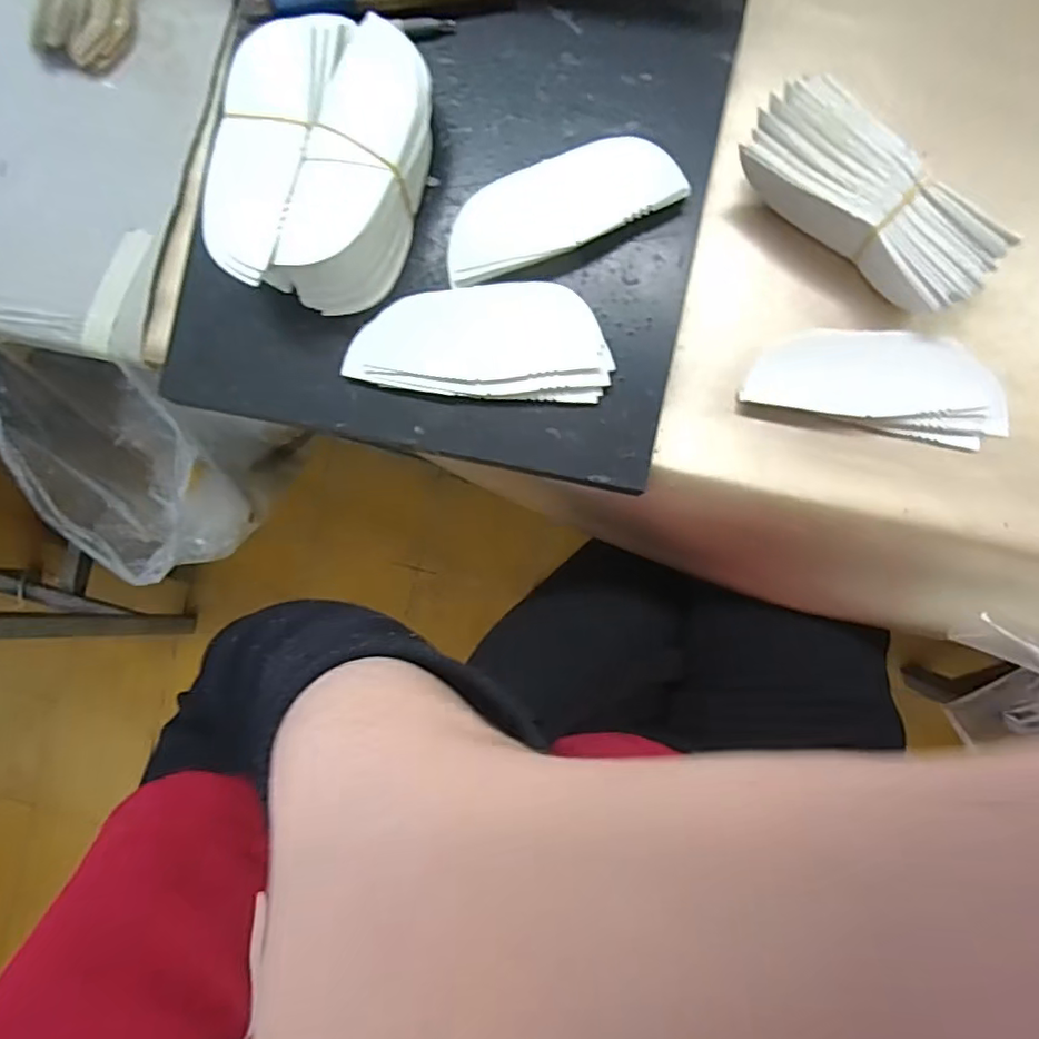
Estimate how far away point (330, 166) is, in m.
0.352
